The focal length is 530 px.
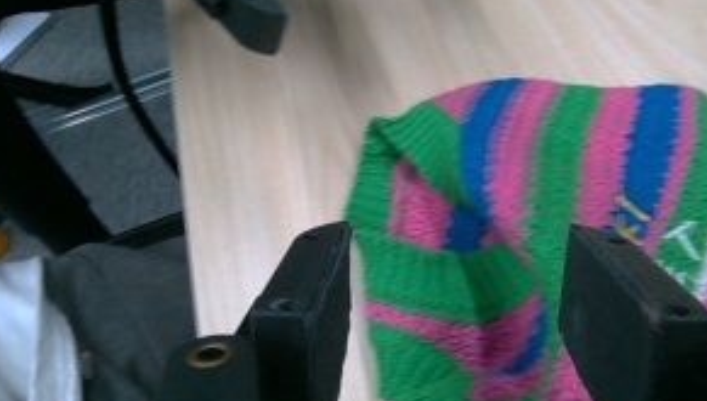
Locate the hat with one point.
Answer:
(523, 249)

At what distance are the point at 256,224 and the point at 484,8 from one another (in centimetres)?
15.4

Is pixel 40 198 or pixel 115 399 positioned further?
pixel 40 198

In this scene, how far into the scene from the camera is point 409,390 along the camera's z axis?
0.166 m

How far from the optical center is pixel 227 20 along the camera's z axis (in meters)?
0.183

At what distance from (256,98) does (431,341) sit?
0.156 m

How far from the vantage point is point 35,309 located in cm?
31.8

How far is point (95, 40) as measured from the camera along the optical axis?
1.445 m

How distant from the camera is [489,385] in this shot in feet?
0.522

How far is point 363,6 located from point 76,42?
1.415 metres

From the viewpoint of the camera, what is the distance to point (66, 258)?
14.84 inches

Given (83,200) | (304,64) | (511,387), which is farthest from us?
(83,200)

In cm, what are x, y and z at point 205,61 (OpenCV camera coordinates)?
(-7.8, -7.4, 29.4)

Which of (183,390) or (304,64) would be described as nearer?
(183,390)

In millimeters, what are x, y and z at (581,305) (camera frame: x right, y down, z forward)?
(39, 18, 87)

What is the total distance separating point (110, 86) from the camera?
129.8 centimetres

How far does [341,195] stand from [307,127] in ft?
0.142

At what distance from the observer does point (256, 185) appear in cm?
24.3
